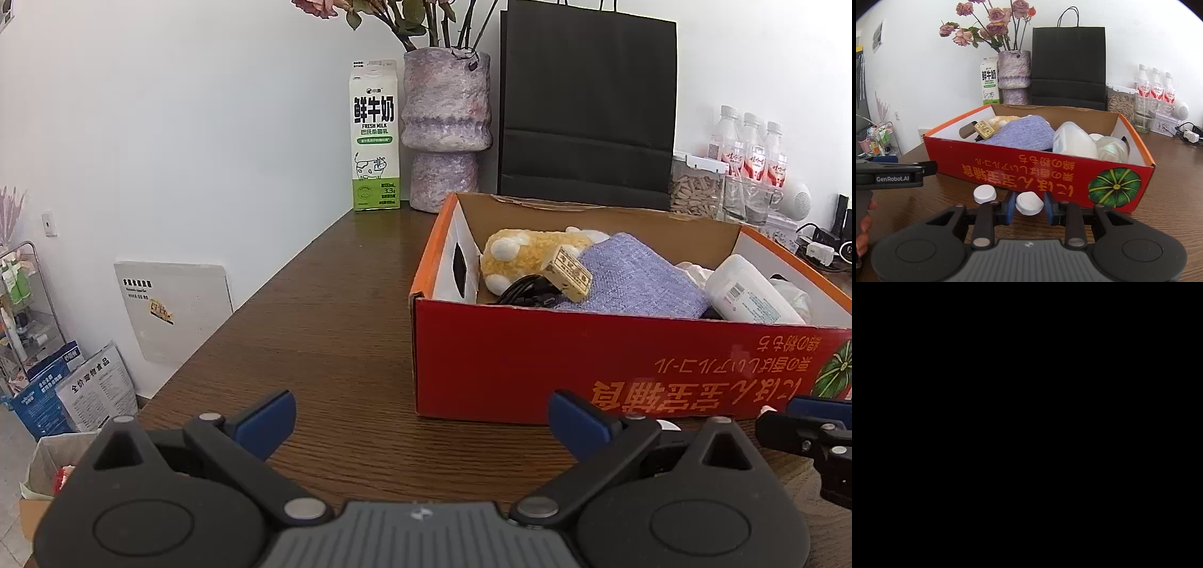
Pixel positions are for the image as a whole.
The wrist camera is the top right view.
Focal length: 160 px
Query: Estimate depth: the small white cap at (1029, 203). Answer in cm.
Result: 13
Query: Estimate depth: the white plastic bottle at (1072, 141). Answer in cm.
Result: 19
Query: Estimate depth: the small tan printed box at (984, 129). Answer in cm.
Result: 26
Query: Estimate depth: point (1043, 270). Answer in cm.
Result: 4
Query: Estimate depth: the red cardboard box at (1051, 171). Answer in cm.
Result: 17
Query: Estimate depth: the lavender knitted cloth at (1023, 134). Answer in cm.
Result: 27
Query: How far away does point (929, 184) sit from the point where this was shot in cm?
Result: 23
